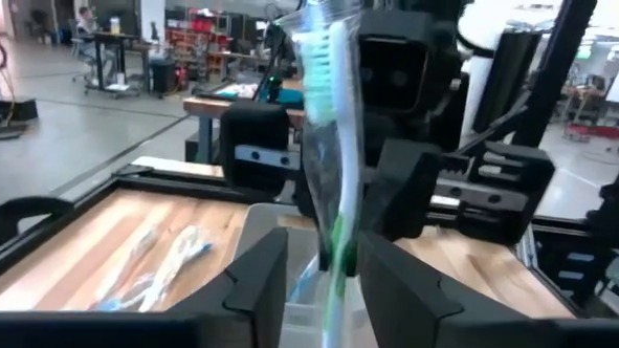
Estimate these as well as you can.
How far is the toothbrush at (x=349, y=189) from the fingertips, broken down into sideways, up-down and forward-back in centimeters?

1.1 centimetres right, 1.1 centimetres up and 2.9 centimetres forward

